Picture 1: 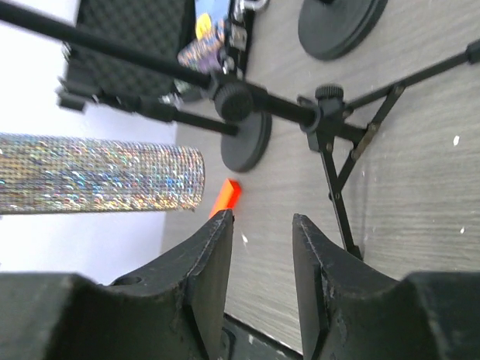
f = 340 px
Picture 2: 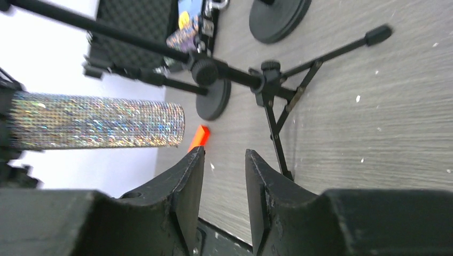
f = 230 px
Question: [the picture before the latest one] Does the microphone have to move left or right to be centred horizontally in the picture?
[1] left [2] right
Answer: 2

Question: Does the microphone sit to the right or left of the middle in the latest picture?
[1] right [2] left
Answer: 2

